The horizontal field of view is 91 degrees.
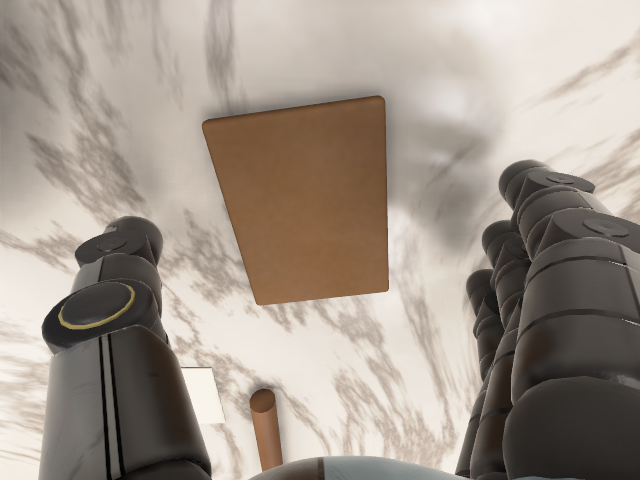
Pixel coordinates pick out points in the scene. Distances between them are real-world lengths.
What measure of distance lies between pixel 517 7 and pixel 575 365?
0.158 metres

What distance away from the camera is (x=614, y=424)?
3.8 cm

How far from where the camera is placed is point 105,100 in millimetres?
154

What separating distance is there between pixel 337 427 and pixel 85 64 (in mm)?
334

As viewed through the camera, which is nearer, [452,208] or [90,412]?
[90,412]

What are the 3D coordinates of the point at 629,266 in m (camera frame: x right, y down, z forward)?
(0.065, 0.006, 0.066)

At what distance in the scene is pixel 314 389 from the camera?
274 millimetres

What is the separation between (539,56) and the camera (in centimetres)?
14.7

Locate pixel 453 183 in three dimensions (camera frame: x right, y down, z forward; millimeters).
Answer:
(76, -32, 179)

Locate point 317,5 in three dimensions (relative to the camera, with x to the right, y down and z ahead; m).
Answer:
(-0.001, -0.102, 0.136)

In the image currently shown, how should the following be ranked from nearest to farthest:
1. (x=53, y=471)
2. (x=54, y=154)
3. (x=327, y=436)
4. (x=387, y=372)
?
1. (x=53, y=471)
2. (x=54, y=154)
3. (x=387, y=372)
4. (x=327, y=436)

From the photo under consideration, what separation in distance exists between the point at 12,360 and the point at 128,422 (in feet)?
0.924

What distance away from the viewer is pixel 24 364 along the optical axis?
25.1 centimetres

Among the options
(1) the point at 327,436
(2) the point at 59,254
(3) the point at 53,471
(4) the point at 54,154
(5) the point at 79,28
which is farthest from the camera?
(1) the point at 327,436

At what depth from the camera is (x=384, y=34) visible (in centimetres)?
14.2

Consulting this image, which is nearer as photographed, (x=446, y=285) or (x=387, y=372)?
(x=446, y=285)

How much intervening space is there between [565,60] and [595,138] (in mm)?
47

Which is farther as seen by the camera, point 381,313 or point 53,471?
point 381,313

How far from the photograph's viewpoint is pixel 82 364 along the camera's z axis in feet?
0.249

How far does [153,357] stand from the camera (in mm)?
82

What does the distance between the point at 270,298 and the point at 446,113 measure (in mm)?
149

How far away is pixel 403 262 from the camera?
207mm

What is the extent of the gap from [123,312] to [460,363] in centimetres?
25.5
